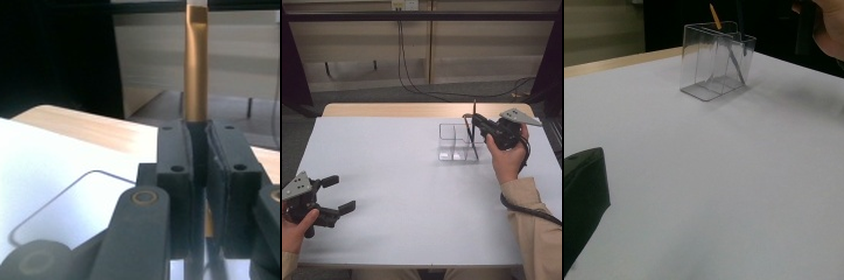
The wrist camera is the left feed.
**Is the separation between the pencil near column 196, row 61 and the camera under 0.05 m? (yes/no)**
No.

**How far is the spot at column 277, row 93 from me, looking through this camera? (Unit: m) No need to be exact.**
1.38 m.

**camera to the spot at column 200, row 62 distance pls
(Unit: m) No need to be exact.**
0.09 m.

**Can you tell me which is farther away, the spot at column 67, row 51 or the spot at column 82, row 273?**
The spot at column 67, row 51.

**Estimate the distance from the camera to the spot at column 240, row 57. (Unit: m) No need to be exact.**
1.39 m.

